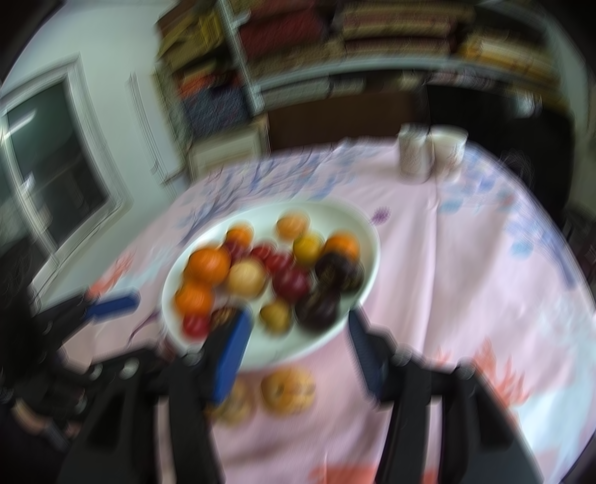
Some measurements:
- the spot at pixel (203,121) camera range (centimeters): 132.4
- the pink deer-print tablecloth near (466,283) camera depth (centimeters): 18.2
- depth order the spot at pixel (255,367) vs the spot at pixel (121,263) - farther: spot at pixel (121,263)
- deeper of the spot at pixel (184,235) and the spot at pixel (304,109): spot at pixel (304,109)
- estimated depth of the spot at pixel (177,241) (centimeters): 41.0
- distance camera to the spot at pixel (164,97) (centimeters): 111.8
